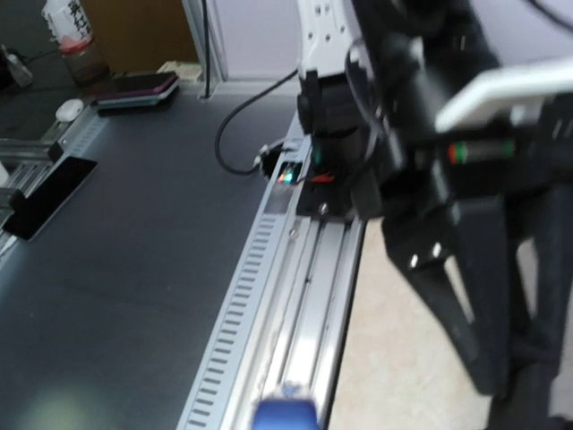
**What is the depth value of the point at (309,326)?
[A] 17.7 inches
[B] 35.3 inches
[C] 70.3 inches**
A

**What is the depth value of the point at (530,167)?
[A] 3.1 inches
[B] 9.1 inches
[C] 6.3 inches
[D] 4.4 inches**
C

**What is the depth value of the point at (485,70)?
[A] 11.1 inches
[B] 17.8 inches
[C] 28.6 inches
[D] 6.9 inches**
D

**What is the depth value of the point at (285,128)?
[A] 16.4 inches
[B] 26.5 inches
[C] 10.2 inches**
B

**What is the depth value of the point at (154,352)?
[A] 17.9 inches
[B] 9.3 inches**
A

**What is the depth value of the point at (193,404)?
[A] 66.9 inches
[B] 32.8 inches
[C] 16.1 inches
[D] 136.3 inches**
C

